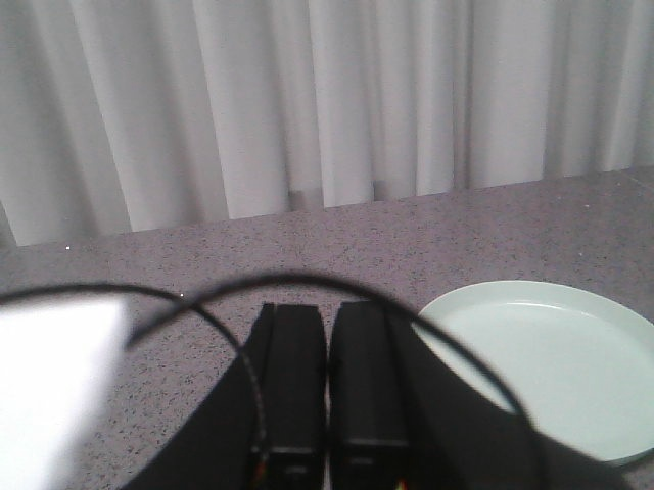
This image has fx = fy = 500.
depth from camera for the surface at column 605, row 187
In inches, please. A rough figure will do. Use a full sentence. The surface at column 605, row 187 sits 25 inches from the camera.
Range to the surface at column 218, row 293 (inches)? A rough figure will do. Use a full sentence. Along the camera's viewing axis, the surface at column 218, row 293 is 19 inches out.
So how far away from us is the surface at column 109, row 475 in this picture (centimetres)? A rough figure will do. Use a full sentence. The surface at column 109, row 475 appears at a camera distance of 33 centimetres.
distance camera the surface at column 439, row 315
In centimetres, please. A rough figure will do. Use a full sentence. The estimated depth of the surface at column 439, row 315 from the camera is 42 centimetres.
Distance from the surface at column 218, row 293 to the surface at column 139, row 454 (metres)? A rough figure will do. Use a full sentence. The distance of the surface at column 139, row 454 from the surface at column 218, row 293 is about 0.18 metres.
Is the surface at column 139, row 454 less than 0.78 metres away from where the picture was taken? yes
